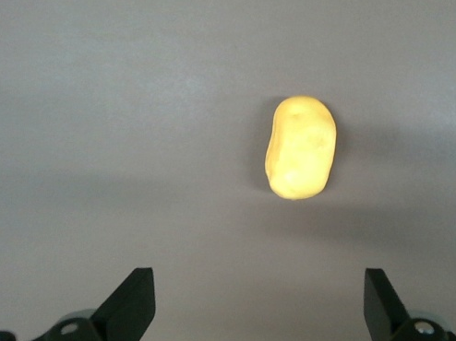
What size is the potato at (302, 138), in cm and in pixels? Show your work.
True size ≈ 8.7 cm
Endpoints: (291, 199), (311, 97)
Apparent size = √((311 − 291)² + (199 − 97)²) = 104 px
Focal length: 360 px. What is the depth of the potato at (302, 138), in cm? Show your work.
Depth = focal length × true size / apparent size = 360 × 8.7 / 104 = 30.1 cm
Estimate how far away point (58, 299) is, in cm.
35.9
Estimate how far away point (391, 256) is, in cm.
35.0
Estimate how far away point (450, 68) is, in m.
0.327
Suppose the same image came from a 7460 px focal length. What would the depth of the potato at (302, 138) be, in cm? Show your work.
Depth = focal length × true size / apparent size = 7460 × 8.7 / 104 = 624.1 cm
